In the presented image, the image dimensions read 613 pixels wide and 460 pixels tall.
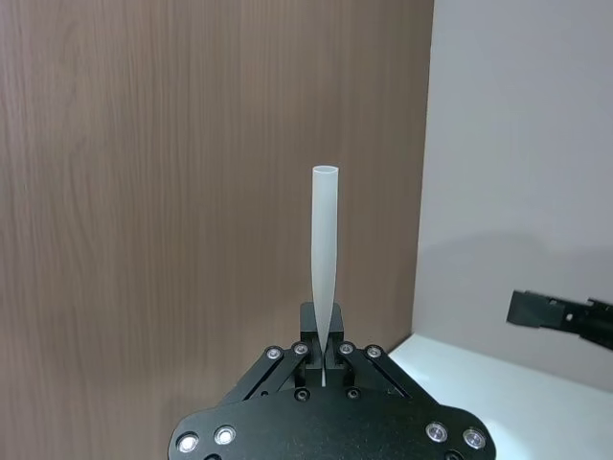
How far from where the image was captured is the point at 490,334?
2.466 feet

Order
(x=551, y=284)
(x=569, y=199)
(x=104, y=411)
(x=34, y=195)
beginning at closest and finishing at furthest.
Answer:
(x=34, y=195) < (x=104, y=411) < (x=569, y=199) < (x=551, y=284)

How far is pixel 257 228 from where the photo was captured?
1.400 feet

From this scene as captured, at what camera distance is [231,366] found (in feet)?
1.396

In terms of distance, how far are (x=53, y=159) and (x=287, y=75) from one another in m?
0.265

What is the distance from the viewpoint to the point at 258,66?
1.289 feet

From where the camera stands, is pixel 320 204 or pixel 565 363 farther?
pixel 565 363

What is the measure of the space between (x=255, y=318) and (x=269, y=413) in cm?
34.7

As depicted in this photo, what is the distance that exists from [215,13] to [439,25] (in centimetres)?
51.3

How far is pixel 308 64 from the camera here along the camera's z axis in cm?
45.4

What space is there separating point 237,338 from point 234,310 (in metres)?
0.036

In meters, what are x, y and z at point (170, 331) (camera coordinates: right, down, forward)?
(-0.128, 0.094, 0.355)

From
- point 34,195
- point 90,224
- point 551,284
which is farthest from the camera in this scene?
point 551,284

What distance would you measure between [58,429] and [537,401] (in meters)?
0.684

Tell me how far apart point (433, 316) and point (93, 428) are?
67.9 centimetres

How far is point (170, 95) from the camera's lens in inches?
12.53

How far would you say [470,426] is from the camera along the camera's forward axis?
0.104 meters

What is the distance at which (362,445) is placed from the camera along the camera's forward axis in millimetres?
98

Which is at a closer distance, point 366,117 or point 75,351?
point 75,351

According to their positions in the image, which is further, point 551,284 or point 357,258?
point 551,284

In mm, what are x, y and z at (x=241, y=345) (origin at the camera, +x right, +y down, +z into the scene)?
(-74, 131, 434)

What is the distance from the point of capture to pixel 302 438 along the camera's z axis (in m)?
0.099

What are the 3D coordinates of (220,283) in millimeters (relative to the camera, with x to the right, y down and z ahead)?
(-89, 54, 396)
